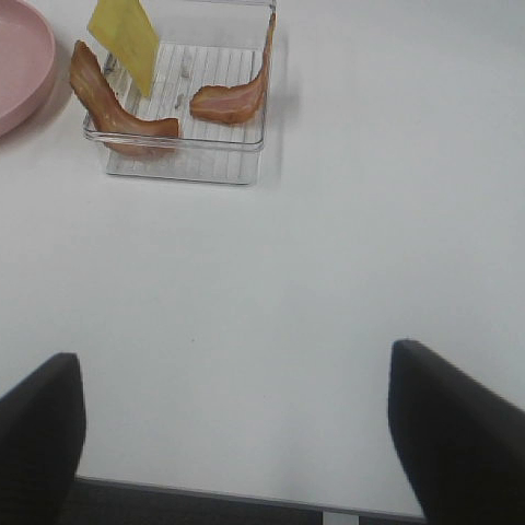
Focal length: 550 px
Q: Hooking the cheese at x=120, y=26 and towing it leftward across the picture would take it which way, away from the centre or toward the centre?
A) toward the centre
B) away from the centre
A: B) away from the centre
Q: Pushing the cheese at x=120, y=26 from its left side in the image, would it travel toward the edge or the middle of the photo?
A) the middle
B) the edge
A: A) the middle
